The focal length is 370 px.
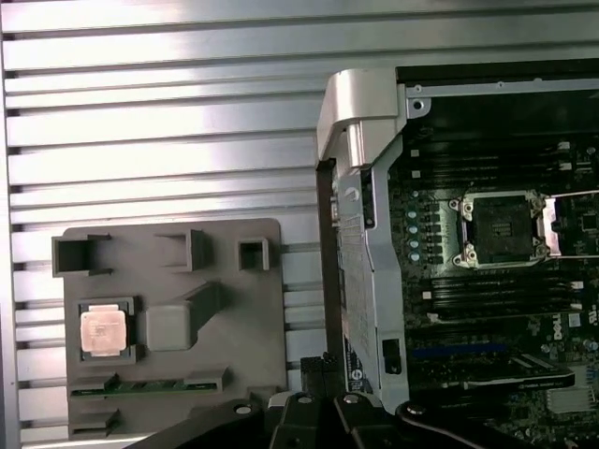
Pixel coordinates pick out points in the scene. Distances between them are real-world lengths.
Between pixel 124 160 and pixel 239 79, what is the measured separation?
14.5cm

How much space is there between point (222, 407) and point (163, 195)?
31.1 cm

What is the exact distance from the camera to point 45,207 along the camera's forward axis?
1.245 ft

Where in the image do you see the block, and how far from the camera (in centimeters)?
(243, 309), 37.3 centimeters

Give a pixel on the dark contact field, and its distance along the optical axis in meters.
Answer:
(496, 228), 0.365 meters

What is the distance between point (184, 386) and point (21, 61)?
0.373 meters

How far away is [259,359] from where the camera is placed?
0.373 meters

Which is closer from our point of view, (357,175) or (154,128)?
(357,175)

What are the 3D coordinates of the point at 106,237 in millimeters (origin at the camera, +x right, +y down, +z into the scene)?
(-191, 9, 368)

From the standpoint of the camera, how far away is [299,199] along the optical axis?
15.12 inches

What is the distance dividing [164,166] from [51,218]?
128mm

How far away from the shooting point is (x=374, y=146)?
0.218 m

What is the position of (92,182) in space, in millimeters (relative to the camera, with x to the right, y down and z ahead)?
(-213, -47, 382)

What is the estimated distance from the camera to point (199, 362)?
370mm

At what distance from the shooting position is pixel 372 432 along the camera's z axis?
9.3 centimetres

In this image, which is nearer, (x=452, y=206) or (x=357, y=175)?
(x=357, y=175)

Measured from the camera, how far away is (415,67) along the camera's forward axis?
8.50 inches

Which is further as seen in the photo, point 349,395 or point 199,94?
point 199,94

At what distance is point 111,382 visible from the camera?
358 mm
